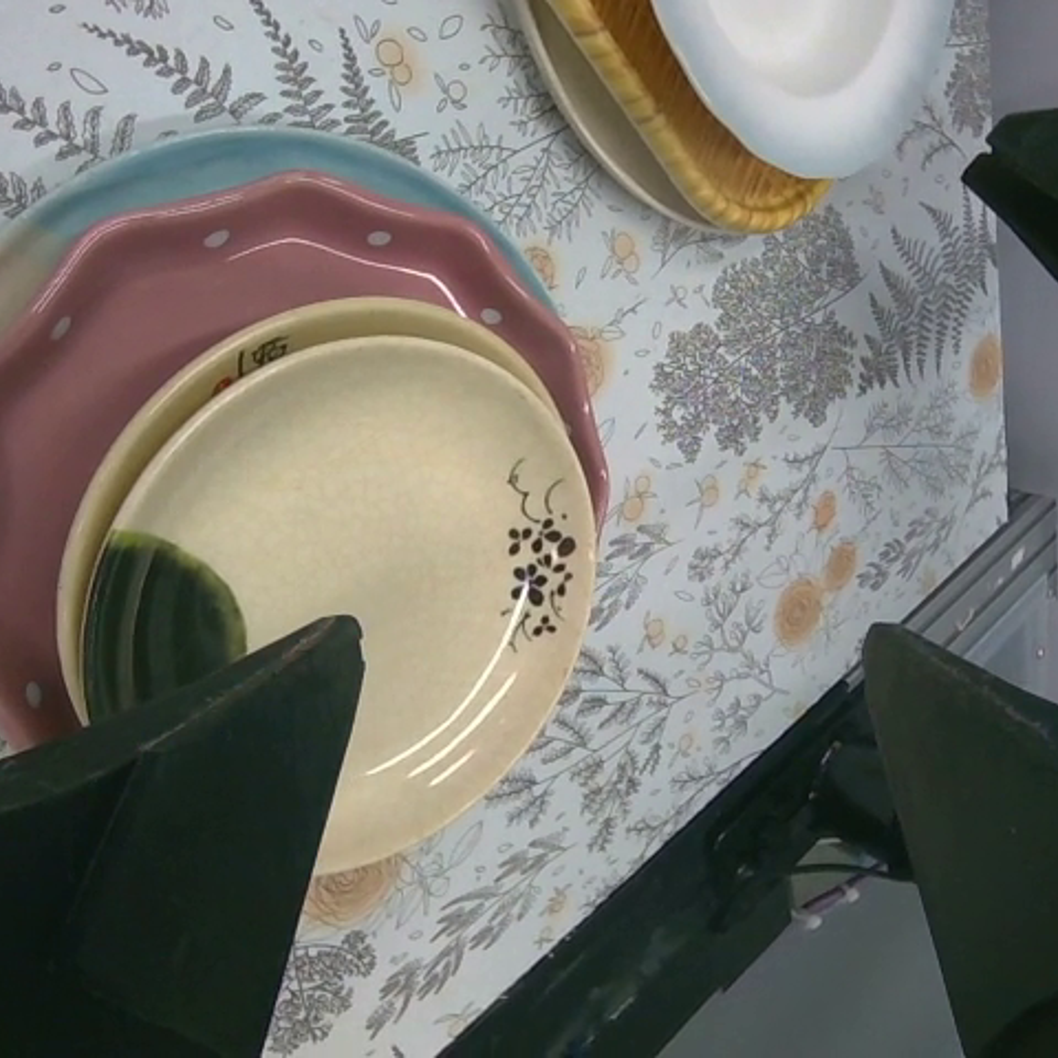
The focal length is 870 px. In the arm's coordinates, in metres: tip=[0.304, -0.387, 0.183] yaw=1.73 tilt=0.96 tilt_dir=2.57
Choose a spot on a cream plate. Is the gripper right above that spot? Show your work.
Cream plate: at (353, 318)
Spot straight below the gripper: (320, 535)
Offset right in the image ≈ 0.004 m
Offset up in the image ≈ 0.056 m
Image right, in the arm's axes = (cos(yaw), sin(yaw)) = (cos(1.73), sin(1.73)) = (-0.159, 0.987)
Image up, in the arm's axes = (-sin(yaw), cos(yaw)) = (-0.987, -0.159)
Move = offset right × image right + offset up × image up = 0.004 × (-0.159, 0.987) + 0.056 × (-0.987, -0.159) = (-0.056, -0.005) m
Goal = tip + move = (0.304, -0.387) + (-0.056, -0.005) = (0.248, -0.392) m
Distance to move = √((-0.056)² + (-0.005)²) = 0.056 m
Lined up (within 0.02 m)? 0.056 ≥ 0.02, so no
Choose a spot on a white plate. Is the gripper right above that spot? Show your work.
White plate: at (814, 82)
Spot straight below the gripper: (320, 535)
Offset right in the image ≈ 0.202 m
Offset up in the image ≈ 0.148 m
Image right, in the arm's axes = (cos(yaw), sin(yaw)) = (cos(1.73), sin(1.73)) = (-0.159, 0.987)
Image up, in the arm's axes = (-sin(yaw), cos(yaw)) = (-0.987, -0.159)
Move = offset right × image right + offset up × image up = 0.202 × (-0.159, 0.987) + 0.148 × (-0.987, -0.159) = (-0.178, 0.176) m
Goal = tip + move = (0.304, -0.387) + (-0.178, 0.176) = (0.126, -0.211) m
Distance to move = √((-0.178)² + 0.176²) = 0.250 m
Lined up (within 0.02 m)? 0.250 ≥ 0.02, so no
